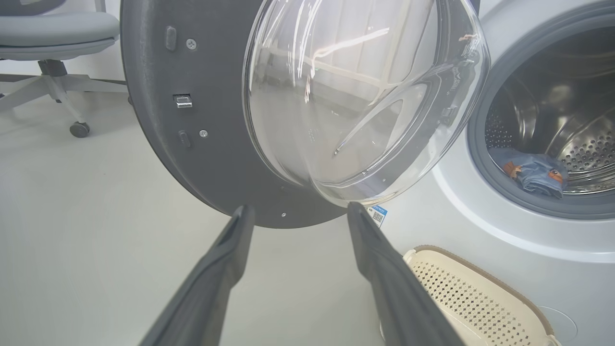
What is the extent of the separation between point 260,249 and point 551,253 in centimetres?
61.0

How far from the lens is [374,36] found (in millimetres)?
212

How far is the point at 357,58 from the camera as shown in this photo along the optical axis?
212 mm

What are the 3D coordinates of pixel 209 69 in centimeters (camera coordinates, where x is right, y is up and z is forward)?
(-7.8, 7.7, 18.3)

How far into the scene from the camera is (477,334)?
50.5 centimetres

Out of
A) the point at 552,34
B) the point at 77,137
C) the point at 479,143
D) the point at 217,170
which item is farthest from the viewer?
the point at 77,137

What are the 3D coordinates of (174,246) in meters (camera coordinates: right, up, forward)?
(-0.333, -0.199, 0.580)

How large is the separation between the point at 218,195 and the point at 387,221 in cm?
49.2

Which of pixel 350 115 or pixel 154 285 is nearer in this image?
pixel 350 115

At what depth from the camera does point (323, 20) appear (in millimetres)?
191

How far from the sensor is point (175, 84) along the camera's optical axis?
0.177 m

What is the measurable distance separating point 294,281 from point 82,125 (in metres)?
1.077

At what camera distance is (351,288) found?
553mm

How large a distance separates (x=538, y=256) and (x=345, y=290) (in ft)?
1.275

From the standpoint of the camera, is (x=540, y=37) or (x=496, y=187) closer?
(x=540, y=37)

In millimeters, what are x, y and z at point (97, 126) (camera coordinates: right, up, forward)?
(-953, 188, 1026)

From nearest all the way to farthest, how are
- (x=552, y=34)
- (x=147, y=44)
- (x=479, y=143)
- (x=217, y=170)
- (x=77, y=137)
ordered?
(x=147, y=44)
(x=217, y=170)
(x=552, y=34)
(x=479, y=143)
(x=77, y=137)

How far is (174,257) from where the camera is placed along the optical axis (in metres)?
0.556

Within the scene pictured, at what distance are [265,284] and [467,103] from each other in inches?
20.40

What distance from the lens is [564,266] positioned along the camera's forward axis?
0.400 metres

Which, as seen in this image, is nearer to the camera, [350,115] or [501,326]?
[350,115]

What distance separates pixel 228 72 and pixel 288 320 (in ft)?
1.590

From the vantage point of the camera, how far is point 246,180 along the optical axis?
0.251 metres
